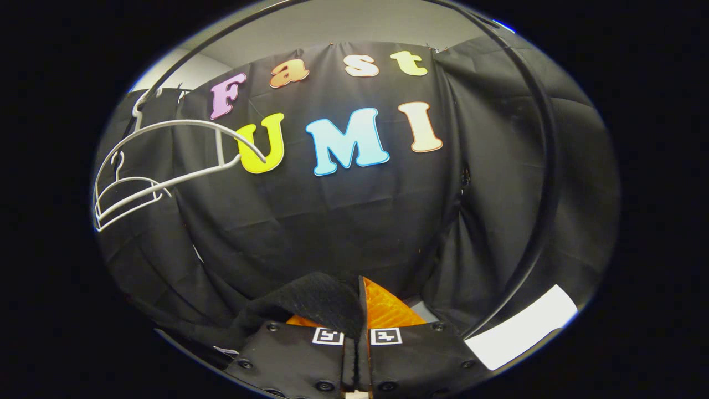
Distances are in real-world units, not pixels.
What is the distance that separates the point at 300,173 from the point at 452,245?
0.880 metres

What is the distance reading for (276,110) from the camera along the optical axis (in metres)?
0.689

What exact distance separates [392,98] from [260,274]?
119.9cm

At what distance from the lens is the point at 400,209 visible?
2.556 ft

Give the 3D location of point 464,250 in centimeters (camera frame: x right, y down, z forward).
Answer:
(55.6, 27.5, 75.7)

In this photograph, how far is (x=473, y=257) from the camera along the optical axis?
712 millimetres

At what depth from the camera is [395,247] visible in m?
0.810

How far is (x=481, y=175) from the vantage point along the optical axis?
2.060 feet

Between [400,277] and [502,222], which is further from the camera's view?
[400,277]

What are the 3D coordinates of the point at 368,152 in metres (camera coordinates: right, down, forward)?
(0.054, -0.250, 0.734)

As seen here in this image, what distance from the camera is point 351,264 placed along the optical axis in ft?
2.608

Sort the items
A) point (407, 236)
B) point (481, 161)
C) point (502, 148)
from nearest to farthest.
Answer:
point (502, 148) → point (481, 161) → point (407, 236)

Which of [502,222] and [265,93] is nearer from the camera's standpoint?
[502,222]

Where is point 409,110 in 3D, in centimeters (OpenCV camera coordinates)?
(24.8, -49.5, 69.6)

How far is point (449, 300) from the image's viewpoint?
78.6cm

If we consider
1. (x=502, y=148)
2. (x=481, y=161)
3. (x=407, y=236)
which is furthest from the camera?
(x=407, y=236)

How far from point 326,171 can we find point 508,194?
781mm

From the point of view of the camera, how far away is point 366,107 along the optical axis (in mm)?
702

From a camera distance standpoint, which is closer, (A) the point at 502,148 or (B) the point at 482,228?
(A) the point at 502,148

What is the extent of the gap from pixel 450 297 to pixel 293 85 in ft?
5.164

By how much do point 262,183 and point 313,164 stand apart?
0.258m

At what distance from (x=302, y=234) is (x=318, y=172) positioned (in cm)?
32.3

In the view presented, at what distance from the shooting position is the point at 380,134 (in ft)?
2.372
